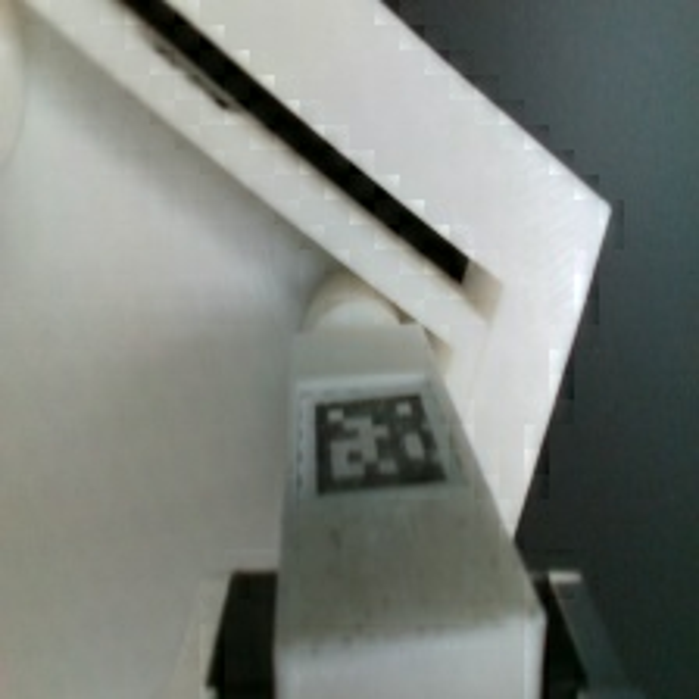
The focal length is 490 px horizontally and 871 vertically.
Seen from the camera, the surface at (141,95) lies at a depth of 0.107 m.
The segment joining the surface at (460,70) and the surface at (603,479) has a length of 0.086 m.
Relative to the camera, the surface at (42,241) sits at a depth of 0.135 m.
